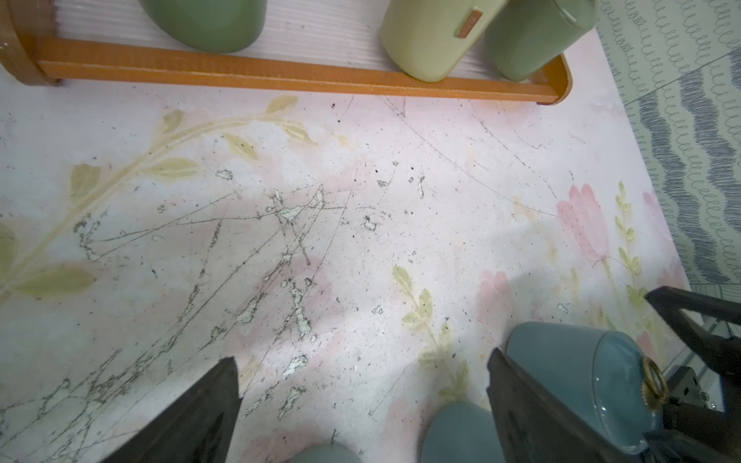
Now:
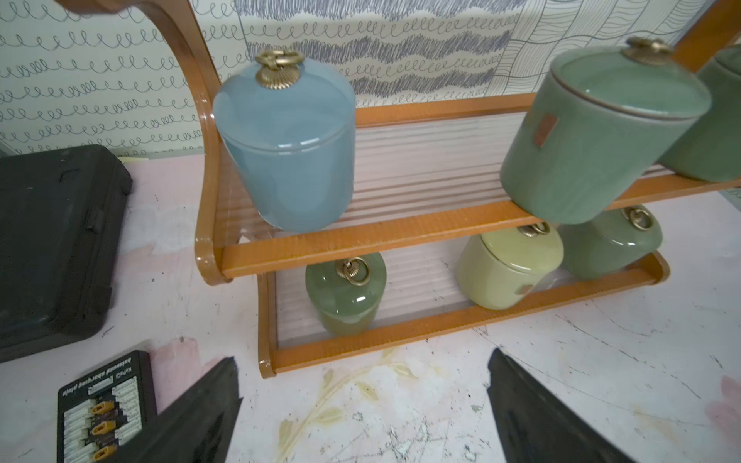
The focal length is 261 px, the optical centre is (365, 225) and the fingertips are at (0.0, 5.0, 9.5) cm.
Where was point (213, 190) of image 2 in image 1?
out of view
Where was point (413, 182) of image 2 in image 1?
out of view
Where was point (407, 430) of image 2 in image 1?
[298, 196]
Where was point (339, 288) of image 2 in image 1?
out of view
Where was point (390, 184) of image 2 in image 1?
out of view
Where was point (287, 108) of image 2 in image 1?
out of view
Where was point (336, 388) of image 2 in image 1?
[189, 136]
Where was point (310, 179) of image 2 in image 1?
out of view
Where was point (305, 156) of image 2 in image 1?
out of view
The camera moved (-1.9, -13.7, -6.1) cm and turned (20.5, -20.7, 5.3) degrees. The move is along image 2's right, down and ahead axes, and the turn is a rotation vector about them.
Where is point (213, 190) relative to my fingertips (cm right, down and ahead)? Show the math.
In image 1: out of view, so can't triangulate
Depth: about 17.6 cm
Right of the camera: about -10.3 cm
Down from the camera: about -2.2 cm
Offset = (right, down, depth) - fingertips = (-10.3, -2.2, 17.6) - (0.0, 5.0, 9.5) = (-10.3, -7.2, 8.1) cm
Is that point where the fingertips would close? no
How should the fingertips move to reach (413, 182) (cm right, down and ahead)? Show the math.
In image 1: out of view, so can't triangulate
Depth: about 21.8 cm
Right of the camera: about 4.0 cm
Down from the camera: about -3.3 cm
Offset = (right, down, depth) - fingertips = (4.0, -3.3, 21.8) - (0.0, 5.0, 9.5) = (4.0, -8.3, 12.3) cm
Is that point where the fingertips would close? no
